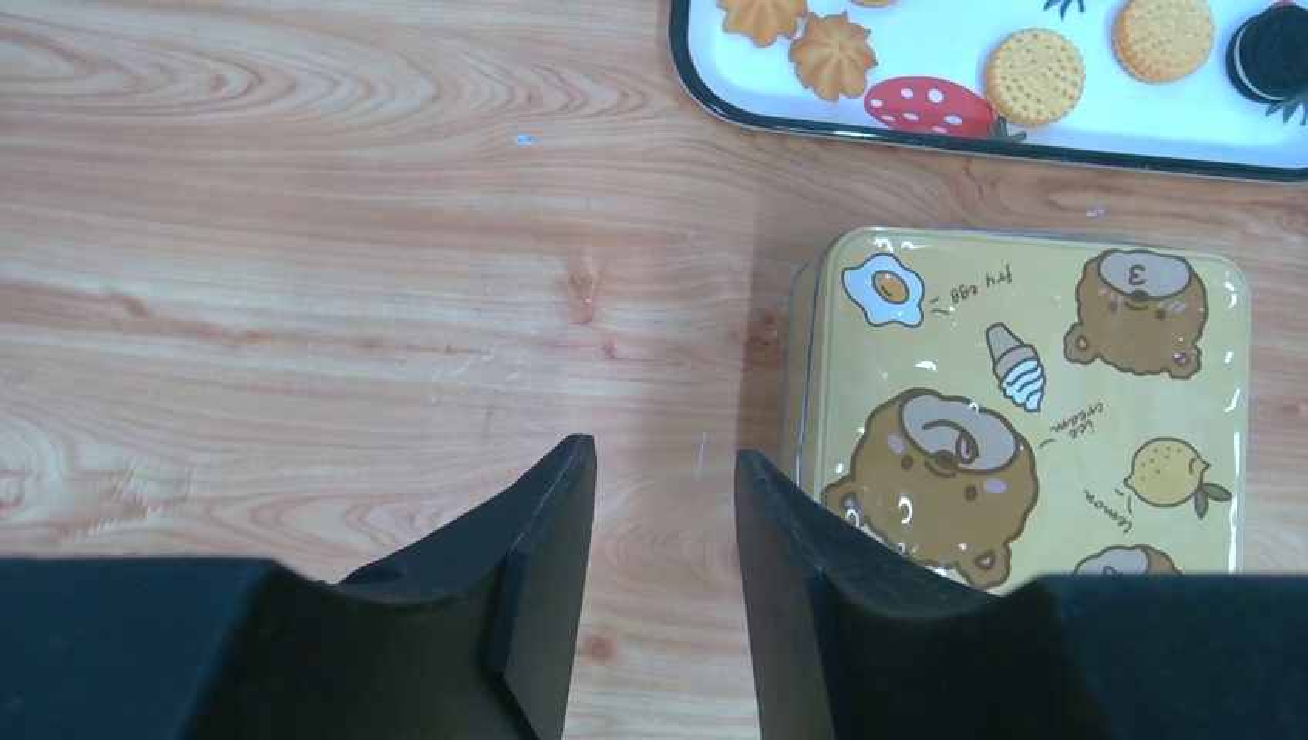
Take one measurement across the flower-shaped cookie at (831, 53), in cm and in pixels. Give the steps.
Physical size: about 3.7 cm
Endpoints: (801, 36), (865, 73)
Size in pixels = sqrt((865 - 801)^2 + (73 - 36)^2) = 74 px
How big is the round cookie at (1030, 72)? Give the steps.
Physical size: about 4.8 cm
Endpoints: (1001, 43), (1069, 111)
Size in pixels = sqrt((1069 - 1001)^2 + (111 - 43)^2) = 96 px
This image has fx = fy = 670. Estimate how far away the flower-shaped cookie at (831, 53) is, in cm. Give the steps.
Distance = focal length * physical size / size in pixels = 670 * 3.7 / 74 = 33.5 cm
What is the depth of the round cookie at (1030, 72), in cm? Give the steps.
Distance = focal length * physical size / size in pixels = 670 * 4.8 / 96 = 33.5 cm
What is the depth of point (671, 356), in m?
0.32
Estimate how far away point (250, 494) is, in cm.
31.0
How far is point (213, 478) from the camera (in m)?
0.31
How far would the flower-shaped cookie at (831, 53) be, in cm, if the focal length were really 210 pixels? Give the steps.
Distance = focal length * physical size / size in pixels = 210 * 3.7 / 74 = 10.5 cm
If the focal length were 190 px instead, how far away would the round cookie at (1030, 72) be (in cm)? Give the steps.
Distance = focal length * physical size / size in pixels = 190 * 4.8 / 96 = 9.5 cm
